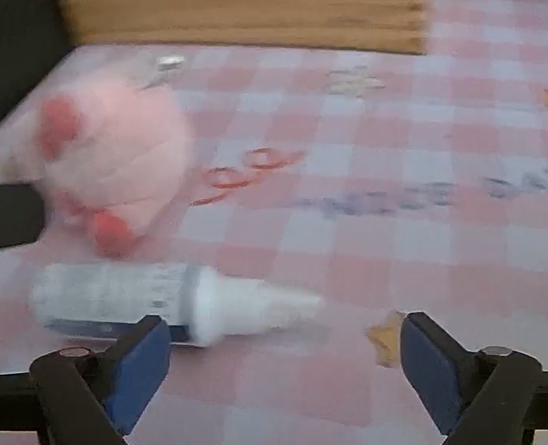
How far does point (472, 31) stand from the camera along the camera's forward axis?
38.0 centimetres

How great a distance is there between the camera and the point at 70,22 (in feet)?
1.392

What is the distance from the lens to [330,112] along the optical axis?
0.327 m

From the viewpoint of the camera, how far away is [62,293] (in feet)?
0.699

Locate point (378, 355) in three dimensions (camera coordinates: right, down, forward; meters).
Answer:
(0.041, 0.052, 0.212)

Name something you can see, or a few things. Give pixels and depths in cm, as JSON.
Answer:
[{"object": "white bottle", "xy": [164, 299], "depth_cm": 20.6}]

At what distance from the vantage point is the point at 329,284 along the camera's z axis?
0.787 feet

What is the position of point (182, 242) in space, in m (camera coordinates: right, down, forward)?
(-0.044, 0.010, 0.268)

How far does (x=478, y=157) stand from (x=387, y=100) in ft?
0.236

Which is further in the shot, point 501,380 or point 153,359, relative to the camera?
point 153,359

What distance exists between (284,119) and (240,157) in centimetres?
4.0

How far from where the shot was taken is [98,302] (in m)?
0.210

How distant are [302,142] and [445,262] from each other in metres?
0.111

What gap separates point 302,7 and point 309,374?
252 millimetres

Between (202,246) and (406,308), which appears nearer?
(406,308)

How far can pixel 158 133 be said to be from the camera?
0.817 ft

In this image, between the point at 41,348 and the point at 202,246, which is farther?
the point at 202,246

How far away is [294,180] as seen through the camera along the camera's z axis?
0.289 meters
